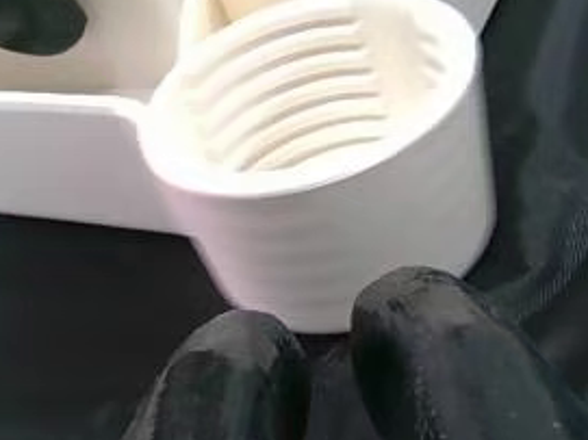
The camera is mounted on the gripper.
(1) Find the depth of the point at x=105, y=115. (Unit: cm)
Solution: 15.9cm
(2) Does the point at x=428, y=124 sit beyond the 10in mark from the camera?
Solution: No
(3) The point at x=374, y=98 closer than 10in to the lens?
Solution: Yes
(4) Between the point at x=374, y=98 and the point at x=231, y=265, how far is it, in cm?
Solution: 3.8cm
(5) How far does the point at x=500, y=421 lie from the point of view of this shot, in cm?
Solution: 6.6cm
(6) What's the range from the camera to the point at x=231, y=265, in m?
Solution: 0.145m
